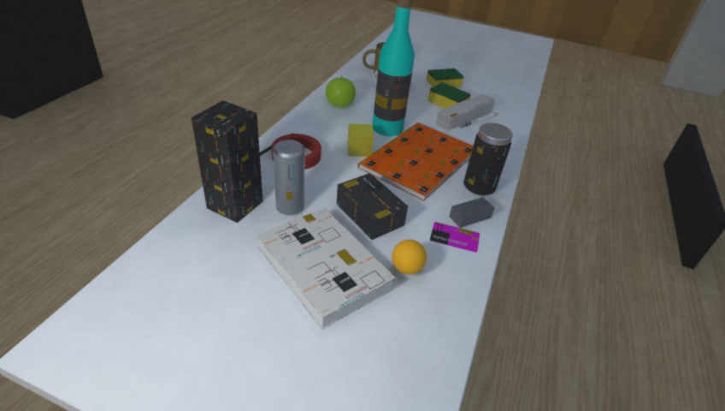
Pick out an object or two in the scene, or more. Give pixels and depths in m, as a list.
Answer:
- box (371, 205): 0.821 m
- cube (360, 139): 0.998 m
- card (455, 236): 0.848 m
- bottle (394, 75): 1.005 m

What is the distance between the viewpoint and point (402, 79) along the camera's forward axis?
1012 mm

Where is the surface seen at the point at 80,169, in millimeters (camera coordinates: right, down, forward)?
(-1238, -160, 2051)

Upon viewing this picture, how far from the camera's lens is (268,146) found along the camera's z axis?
1.013 metres

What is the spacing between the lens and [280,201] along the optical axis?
2.742ft

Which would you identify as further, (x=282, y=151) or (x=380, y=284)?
(x=282, y=151)

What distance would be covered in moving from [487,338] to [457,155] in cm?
77.2

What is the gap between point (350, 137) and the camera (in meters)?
0.992

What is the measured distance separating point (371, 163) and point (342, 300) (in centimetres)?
38.4

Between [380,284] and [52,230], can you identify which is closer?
[380,284]

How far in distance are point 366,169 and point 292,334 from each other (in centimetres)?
42.3

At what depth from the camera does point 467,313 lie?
717 millimetres

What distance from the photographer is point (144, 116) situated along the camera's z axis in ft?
7.963

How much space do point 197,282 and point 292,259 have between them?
14.9 cm

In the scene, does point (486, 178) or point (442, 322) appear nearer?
point (442, 322)

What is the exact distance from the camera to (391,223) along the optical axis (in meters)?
0.830

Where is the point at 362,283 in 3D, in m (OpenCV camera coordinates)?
(-0.001, 0.119, 0.709)

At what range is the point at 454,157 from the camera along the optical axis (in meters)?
1.031
